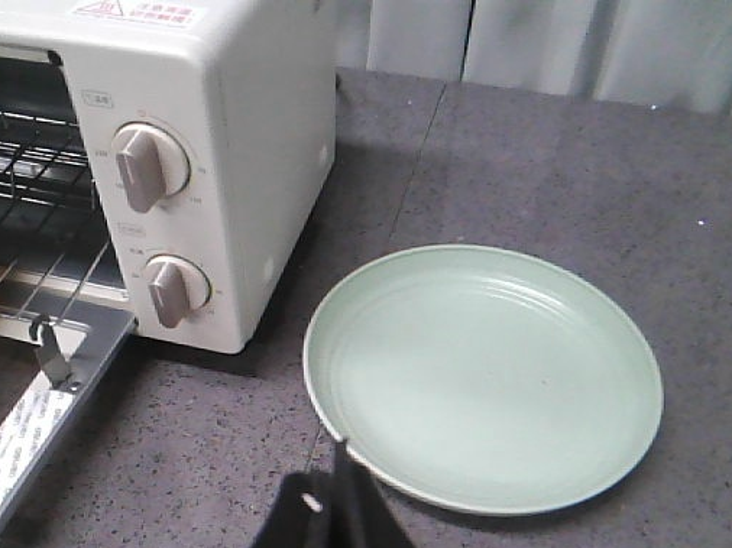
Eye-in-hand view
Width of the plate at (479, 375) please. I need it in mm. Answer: 194 mm
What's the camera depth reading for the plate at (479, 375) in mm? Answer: 422 mm
